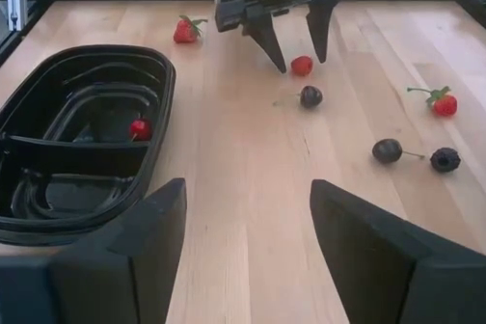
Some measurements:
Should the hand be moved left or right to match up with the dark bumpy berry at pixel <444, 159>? The dark bumpy berry at pixel <444, 159>? right.
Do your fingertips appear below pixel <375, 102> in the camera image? Yes.
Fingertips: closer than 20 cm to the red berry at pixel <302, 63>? no
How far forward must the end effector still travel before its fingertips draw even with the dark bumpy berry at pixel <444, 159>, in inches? That'd be 7.1 in.
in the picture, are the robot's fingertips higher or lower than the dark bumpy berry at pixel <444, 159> In the picture, the robot's fingertips appear lower than the dark bumpy berry at pixel <444, 159>.
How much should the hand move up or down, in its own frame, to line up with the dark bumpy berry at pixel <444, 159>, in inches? Move the gripper 2.2 in down.
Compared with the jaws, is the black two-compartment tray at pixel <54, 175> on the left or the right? Left, no doubt.
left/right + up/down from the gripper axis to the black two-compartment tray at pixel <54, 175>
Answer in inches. You'd move 6.6 in left and 2.7 in down.
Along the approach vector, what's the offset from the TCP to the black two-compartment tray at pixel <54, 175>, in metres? Close to 0.174 m.
